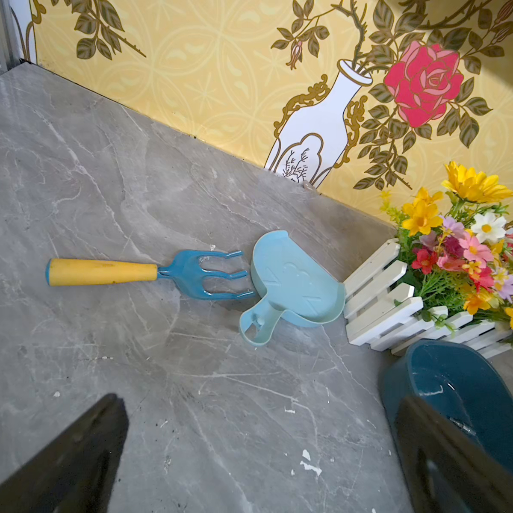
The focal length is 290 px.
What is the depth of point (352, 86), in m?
0.478
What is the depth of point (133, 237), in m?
0.355
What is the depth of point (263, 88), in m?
0.492
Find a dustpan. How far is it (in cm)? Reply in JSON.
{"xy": [302, 294], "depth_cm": 40.5}
